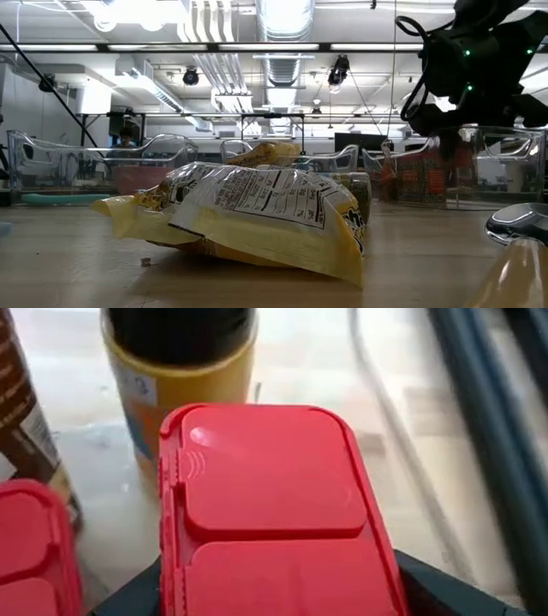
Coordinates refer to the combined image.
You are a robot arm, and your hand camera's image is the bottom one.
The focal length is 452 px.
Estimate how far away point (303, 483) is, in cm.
9.3
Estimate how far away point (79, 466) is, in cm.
21.1
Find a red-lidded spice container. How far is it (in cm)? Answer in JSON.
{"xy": [276, 550], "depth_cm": 8.4}
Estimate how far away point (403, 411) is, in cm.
24.9
